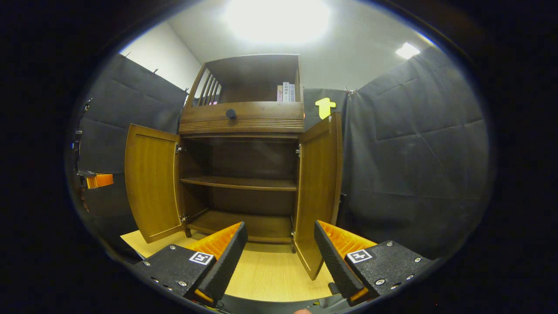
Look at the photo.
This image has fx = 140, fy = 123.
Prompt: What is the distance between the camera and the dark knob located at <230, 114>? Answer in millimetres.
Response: 483

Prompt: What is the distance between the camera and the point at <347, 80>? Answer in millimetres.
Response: 1238

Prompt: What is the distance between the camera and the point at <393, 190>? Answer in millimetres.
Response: 570

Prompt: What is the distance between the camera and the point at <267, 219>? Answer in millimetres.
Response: 774

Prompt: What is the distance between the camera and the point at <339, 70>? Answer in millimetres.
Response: 1263

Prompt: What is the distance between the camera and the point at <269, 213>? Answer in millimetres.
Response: 849

